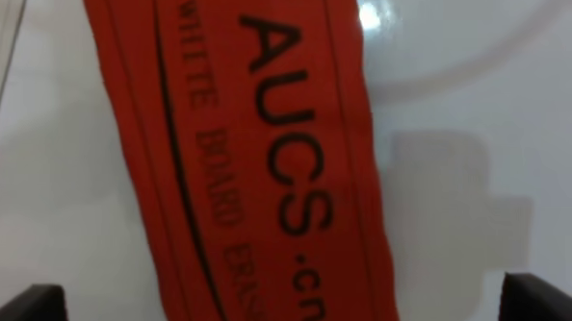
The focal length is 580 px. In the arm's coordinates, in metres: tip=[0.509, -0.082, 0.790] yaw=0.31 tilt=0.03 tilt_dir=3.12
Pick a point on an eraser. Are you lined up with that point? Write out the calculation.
Eraser: at (244, 149)
Spot straight below the gripper: (276, 263)
Gap right in the image ≈ -0.008 m
Gap up in the image ≈ 0.028 m
Image right, in the arm's axes = (cos(yaw), sin(yaw)) = (cos(0.31), sin(0.31)) = (0.952, 0.305)
Image up, in the arm's axes = (-sin(yaw), cos(yaw)) = (-0.305, 0.952)
Move = gap right × image right + gap up × image up = -0.008 × (0.952, 0.305) + 0.028 × (-0.305, 0.952) = (-0.016, 0.024) m
New position = tip + move = (0.509, -0.082) + (-0.016, 0.024) = (0.493, -0.058) m
Distance to move = √((-0.016)² + 0.024²) = 0.029 m
Lined up (within 0.02 m)? 0.029 ≥ 0.02, so no
